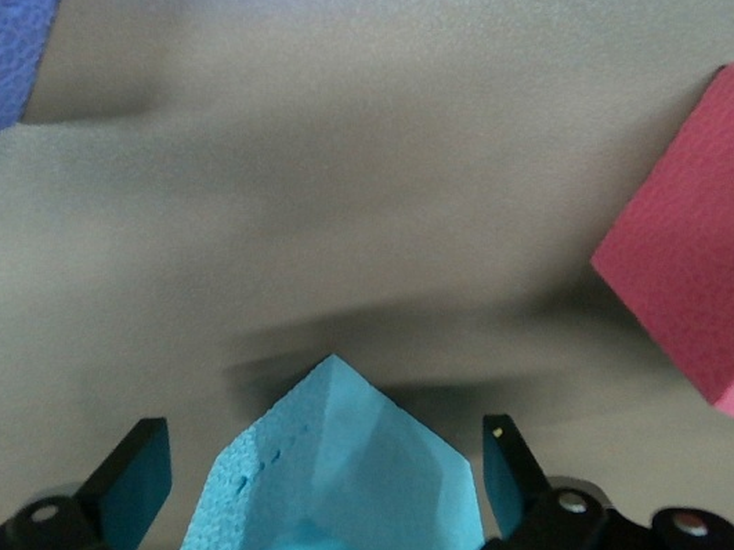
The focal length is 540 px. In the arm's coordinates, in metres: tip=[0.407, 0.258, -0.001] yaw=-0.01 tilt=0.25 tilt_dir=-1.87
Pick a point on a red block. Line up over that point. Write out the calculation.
Red block: pixel (719, 270)
Where the gripper would land: (328, 417)
Gap right in the picture ≈ 0.083 m
Gap up in the picture ≈ 0.069 m
Picture right, in the arm's axes = (cos(yaw), sin(yaw)) = (cos(-0.01), sin(-0.01)) = (1.000, -0.010)
Picture up, in the arm's axes = (-sin(yaw), cos(yaw)) = (0.010, 1.000)
Move = gap right × picture right + gap up × picture up = 0.083 × (1.000, -0.010) + 0.069 × (0.010, 1.000) = (0.084, 0.068) m
Target = tip + move = (0.407, 0.258) + (0.084, 0.068) = (0.491, 0.326) m
Length of the move = √(0.084² + 0.068²) = 0.108 m
Already lined up (within 0.02 m)? 0.108 ≥ 0.02, so no
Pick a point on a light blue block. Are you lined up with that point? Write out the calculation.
Light blue block: pixel (333, 477)
Where the gripper would land: (328, 417)
Gap right in the picture ≈ 0.008 m
Gap up in the picture ≈ 0.023 m, ignoring height (the point only appears below the landing spot because of the viewpoint)
Picture right, in the arm's axes = (cos(yaw), sin(yaw)) = (cos(-0.01), sin(-0.01)) = (1.000, -0.010)
Picture up, in the arm's axes = (-sin(yaw), cos(yaw)) = (0.010, 1.000)
Move = gap right × picture right + gap up × picture up = 0.008 × (1.000, -0.010) + 0.023 × (0.010, 1.000) = (0.008, 0.023) m
Target = tip + move = (0.407, 0.258) + (0.008, 0.023) = (0.415, 0.281) m
Length of the move = √(0.008² + 0.023²) = 0.024 m
Lined up (within 0.02 m)? 0.024 ≥ 0.02, so no
